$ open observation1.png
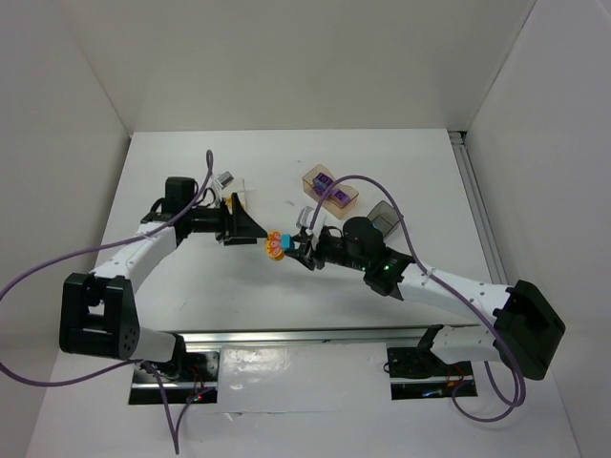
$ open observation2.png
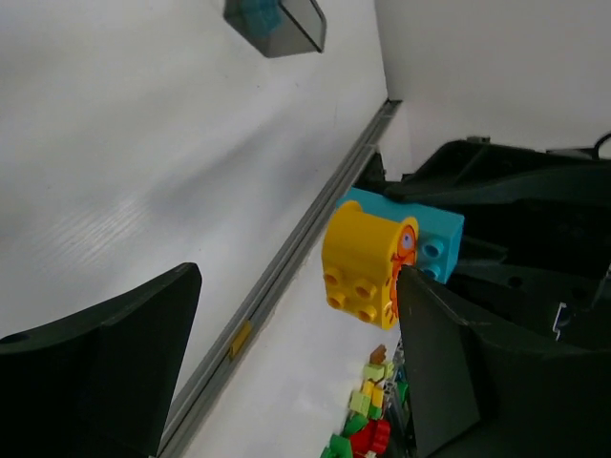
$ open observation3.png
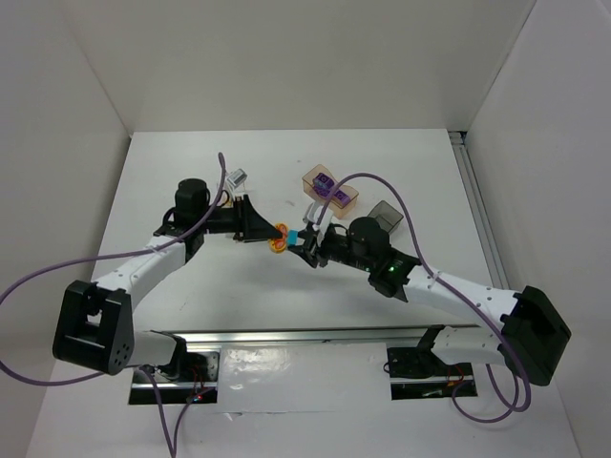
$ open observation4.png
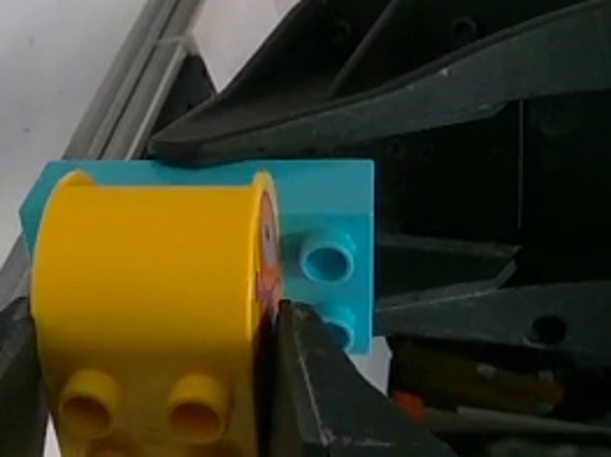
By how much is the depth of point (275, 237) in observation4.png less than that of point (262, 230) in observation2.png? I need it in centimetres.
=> 25.7
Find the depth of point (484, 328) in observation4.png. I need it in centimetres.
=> 20.6
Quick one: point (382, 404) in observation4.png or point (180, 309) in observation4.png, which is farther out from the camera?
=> point (180, 309) in observation4.png
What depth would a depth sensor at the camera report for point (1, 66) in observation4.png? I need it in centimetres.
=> 44.5
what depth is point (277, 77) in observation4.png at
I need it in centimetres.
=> 20.3
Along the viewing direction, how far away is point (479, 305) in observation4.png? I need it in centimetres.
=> 20.3
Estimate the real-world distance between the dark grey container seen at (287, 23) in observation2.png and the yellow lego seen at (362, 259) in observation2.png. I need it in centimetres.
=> 25.5
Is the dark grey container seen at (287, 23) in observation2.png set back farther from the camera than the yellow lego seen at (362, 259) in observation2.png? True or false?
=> True
